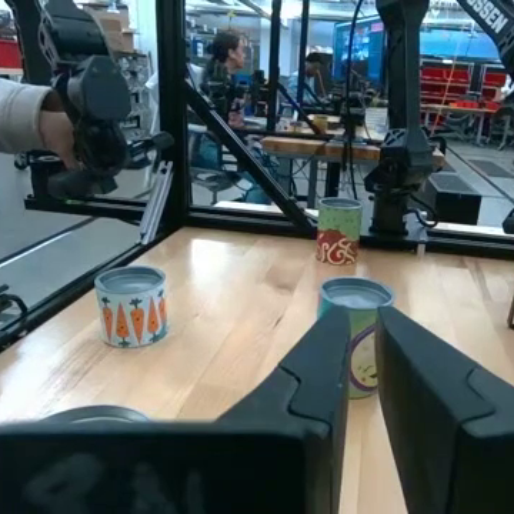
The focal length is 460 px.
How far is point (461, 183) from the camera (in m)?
2.97
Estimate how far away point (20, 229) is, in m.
3.02
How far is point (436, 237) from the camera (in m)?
0.76
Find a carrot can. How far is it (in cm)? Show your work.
Position in the image: (127, 286)
Endpoints: (128, 267), (137, 345)
Apparent span = sqrt((137 - 128)^2 + (345 - 267)^2) = 79 px
Physical span ≈ 7.8 cm
Depth = focal length * physical span / apparent span = 460 * 7.8 / 79 = 45.4 cm
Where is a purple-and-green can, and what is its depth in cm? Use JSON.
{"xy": [356, 293], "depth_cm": 39.1}
